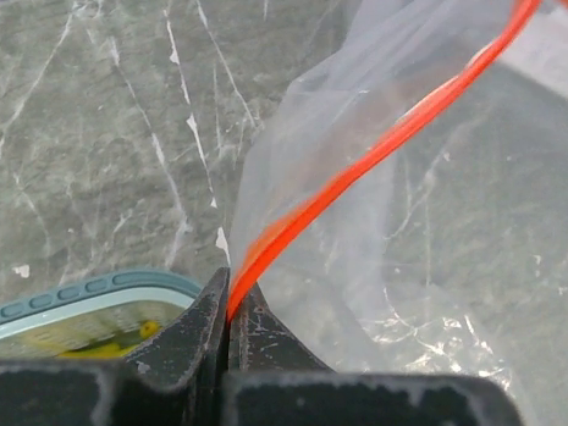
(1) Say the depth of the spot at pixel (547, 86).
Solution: approximately 598 millimeters
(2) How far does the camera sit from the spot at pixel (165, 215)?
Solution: approximately 446 millimeters
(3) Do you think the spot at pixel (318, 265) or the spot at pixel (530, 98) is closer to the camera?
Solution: the spot at pixel (318, 265)
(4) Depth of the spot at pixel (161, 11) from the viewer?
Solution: approximately 492 millimeters
